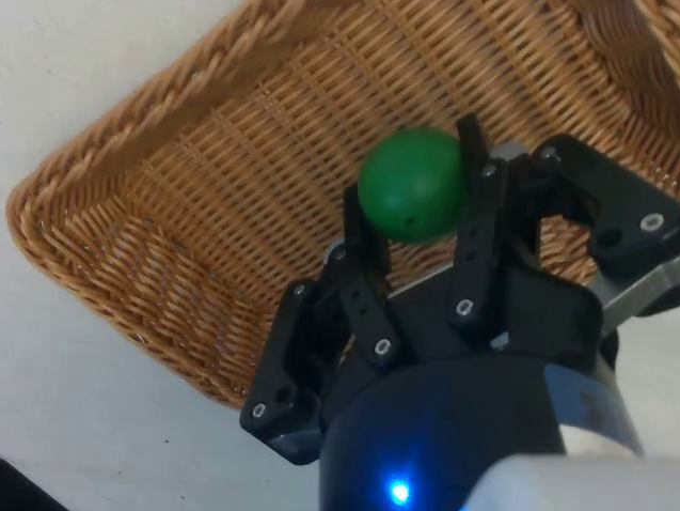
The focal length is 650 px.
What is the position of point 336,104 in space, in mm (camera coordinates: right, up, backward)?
(-2, 72, -312)

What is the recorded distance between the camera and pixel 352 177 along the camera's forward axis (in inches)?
13.26

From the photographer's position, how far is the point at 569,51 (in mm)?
291

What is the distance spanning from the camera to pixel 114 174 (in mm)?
326

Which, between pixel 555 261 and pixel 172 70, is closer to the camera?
pixel 172 70

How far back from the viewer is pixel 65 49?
0.318 m

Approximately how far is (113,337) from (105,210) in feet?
0.450

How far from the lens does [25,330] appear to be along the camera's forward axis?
0.454 meters

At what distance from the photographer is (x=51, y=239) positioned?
321 mm

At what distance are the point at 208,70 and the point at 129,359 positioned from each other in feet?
0.902

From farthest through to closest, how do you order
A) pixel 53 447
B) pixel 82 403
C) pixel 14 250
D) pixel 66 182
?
pixel 53 447, pixel 82 403, pixel 14 250, pixel 66 182

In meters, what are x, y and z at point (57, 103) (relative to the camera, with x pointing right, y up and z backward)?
(-0.145, 0.078, -0.337)

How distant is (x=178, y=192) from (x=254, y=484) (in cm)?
31.7

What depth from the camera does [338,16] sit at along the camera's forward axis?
28.5cm

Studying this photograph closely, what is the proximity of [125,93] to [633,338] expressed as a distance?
0.332 meters

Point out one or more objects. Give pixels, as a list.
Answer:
- ball (412, 183)

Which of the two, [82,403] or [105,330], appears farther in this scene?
[82,403]

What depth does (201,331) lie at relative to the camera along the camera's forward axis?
1.226 ft
